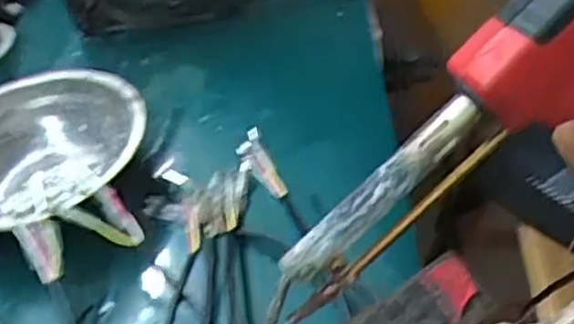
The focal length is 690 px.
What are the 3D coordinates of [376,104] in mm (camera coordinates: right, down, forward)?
(89, -56, 687)

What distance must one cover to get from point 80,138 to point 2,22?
200mm

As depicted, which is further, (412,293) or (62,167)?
(62,167)

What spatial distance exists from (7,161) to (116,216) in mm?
130

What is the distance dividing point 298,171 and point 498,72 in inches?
19.97

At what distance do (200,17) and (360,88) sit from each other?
0.176m

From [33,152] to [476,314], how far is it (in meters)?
0.299

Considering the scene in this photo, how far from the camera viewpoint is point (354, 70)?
0.622 metres

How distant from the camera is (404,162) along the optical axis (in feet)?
0.762

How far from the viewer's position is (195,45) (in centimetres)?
56.5

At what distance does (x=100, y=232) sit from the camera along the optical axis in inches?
13.85

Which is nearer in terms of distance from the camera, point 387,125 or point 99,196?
point 99,196

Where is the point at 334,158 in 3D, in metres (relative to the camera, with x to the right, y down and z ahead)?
(0.050, -0.003, 0.722)

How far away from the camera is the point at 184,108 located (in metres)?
0.488

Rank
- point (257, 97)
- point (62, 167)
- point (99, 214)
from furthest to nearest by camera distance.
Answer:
point (257, 97) > point (62, 167) > point (99, 214)

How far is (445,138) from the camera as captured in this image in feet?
0.753

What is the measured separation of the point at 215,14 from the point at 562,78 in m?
0.369

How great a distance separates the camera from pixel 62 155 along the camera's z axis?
0.440 metres

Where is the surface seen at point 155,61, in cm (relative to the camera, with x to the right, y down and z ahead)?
(-10.3, -7.8, 55.1)

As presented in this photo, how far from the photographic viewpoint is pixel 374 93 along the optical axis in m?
0.670

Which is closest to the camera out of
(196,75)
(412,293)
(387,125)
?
(412,293)

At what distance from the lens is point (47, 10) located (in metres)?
0.570
